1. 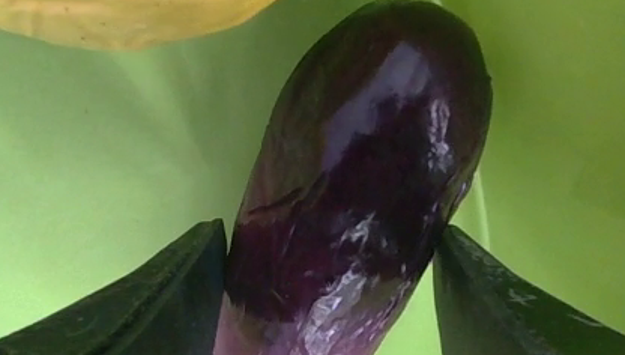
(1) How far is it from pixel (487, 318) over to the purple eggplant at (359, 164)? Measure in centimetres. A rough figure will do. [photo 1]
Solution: 3
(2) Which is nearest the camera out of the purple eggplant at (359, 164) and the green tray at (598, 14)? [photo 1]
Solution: green tray
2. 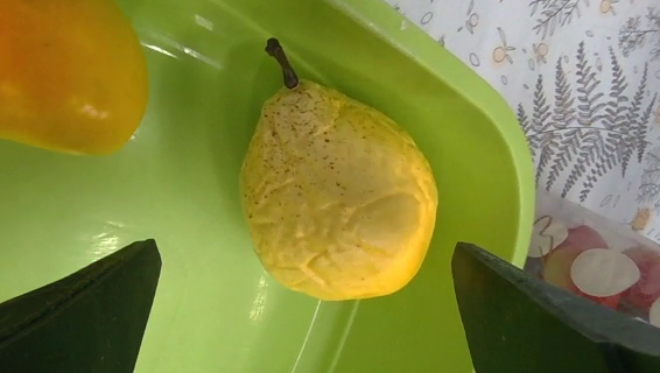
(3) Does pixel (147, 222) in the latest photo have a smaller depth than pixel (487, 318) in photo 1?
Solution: No
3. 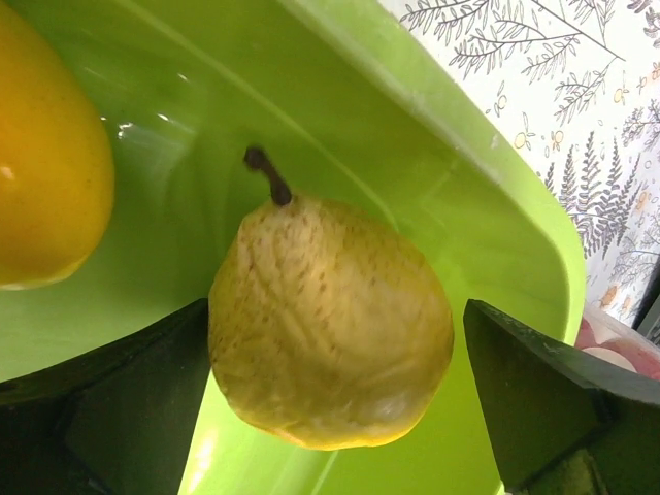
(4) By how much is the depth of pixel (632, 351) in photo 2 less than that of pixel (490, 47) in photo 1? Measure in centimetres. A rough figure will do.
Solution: 5
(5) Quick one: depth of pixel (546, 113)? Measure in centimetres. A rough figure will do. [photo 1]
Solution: 12
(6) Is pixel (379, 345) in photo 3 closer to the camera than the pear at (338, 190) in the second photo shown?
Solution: Yes
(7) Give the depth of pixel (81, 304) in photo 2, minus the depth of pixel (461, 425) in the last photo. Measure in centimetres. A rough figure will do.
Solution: -6
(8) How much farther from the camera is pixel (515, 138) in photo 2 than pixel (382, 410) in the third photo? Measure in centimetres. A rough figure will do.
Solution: 6
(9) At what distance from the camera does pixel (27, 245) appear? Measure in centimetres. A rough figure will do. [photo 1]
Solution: 16
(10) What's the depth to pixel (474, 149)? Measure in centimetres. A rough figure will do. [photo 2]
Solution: 18
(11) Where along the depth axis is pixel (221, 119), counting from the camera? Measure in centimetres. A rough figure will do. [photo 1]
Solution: 16
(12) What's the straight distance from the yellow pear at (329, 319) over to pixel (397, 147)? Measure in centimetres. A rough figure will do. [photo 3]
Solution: 4
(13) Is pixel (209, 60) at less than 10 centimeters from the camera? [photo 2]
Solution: No
